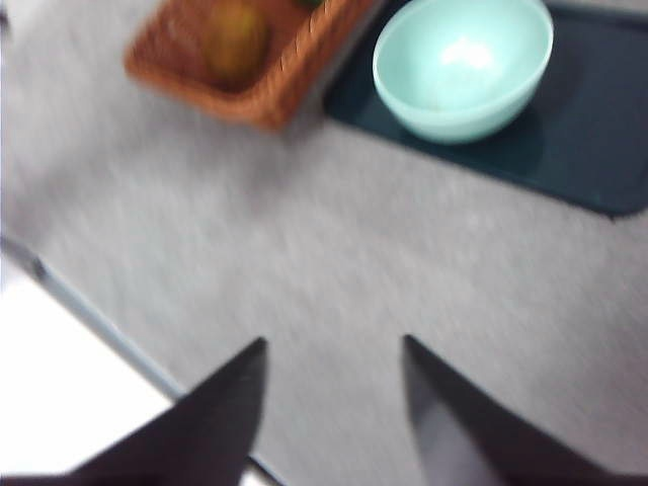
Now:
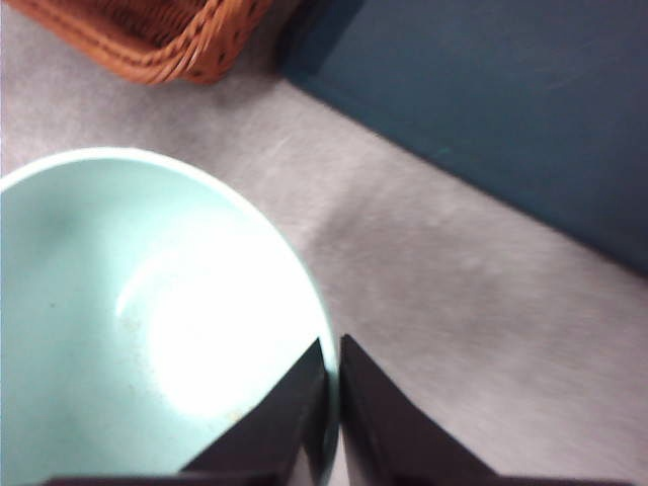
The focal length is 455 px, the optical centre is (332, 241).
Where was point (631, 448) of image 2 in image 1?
[616, 335]
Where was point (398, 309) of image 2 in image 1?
[424, 259]
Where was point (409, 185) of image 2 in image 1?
[425, 175]
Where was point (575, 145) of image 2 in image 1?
[543, 131]
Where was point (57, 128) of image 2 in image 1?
[173, 173]
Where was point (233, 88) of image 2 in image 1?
[296, 131]
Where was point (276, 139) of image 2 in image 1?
[328, 159]
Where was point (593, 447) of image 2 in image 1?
[585, 338]
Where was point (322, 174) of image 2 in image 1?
[362, 177]
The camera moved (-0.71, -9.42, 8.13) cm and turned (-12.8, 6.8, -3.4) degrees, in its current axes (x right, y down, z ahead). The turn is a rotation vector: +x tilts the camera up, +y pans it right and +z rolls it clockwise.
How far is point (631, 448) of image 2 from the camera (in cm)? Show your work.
In image 1: (616, 335)
Lens distortion: small
With the camera's turn undone = (616, 335) rotated by (12.8, -6.8, 3.4) degrees = (538, 243)
Shift in y = 243 - 448 = -205 px
Pixels from centre = 243 - 241 = 2 px
Depth = (focal length * move down - pixels from centre * move ahead) / shift = (455 * (-9.42) - 2 * 8.13) / (-205) = (-4286.1 - 16.26) / (-205) = -4302.36 / (-205) = 21.0 cm
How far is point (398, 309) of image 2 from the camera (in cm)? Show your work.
In image 1: (424, 259)
Lens distortion: small
With the camera's turn undone = (424, 259) rotated by (12.8, -6.8, 3.4) degrees = (371, 161)
Shift in y = 161 - 309 = -148 px
Pixels from centre = 161 - 241 = -80 px
Depth = (focal length * move down - pixels from centre * move ahead) / shift = (455 * (-9.42) - (-80) * 8.13) / (-148) = (-4286.1 - (-650.4)) / (-148) = -3635.7 / (-148) = 24.6 cm
